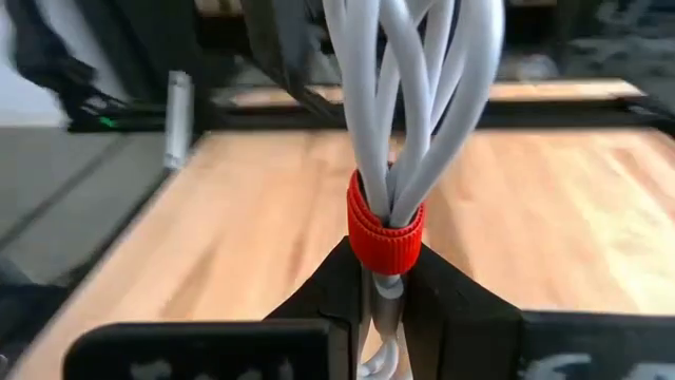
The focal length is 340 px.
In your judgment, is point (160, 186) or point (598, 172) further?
point (160, 186)

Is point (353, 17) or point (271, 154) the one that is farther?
point (271, 154)

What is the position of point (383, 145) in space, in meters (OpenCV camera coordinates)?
(0.008, -0.009, 0.072)

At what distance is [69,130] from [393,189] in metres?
0.759

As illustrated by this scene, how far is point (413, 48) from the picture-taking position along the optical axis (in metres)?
0.064

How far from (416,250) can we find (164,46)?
57.5cm

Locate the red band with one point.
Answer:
(385, 234)

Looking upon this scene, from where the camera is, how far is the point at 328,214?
16.36 inches

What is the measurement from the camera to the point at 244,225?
0.411 meters

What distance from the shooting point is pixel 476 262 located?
345 mm

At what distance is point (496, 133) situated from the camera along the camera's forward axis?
1.732 ft

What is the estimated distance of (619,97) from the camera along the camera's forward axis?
0.557 m

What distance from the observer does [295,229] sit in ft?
1.313

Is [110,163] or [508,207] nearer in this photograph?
[508,207]

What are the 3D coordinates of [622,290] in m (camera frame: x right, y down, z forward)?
(0.254, 0.093, 0.308)

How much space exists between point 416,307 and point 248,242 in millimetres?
341

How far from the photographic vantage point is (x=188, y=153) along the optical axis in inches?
21.64

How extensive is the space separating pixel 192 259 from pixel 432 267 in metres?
0.356
